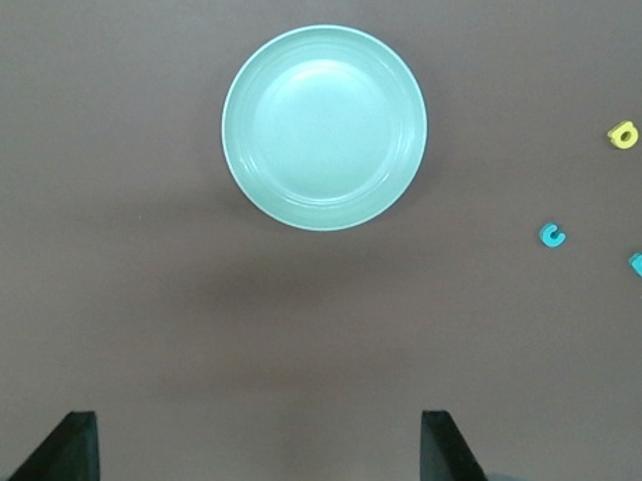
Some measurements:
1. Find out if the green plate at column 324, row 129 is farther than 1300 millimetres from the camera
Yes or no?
no
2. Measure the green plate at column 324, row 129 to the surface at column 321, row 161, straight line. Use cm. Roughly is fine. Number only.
3
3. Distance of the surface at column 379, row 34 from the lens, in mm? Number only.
527
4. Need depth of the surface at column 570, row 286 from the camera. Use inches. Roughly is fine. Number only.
24
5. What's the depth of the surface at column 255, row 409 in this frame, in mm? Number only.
630
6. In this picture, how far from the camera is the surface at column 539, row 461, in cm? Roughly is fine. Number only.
68
